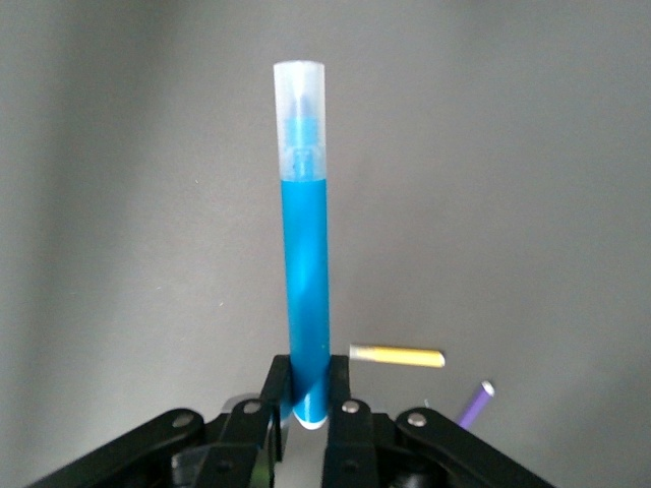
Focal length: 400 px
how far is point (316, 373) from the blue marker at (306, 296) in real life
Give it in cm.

3.2

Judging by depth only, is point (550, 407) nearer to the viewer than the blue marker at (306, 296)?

no

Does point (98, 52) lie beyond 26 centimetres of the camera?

yes

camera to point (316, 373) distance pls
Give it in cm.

14.8

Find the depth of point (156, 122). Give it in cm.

41.1

